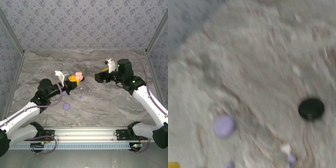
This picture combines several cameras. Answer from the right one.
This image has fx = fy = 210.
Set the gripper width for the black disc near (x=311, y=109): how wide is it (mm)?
Maybe 48 mm.
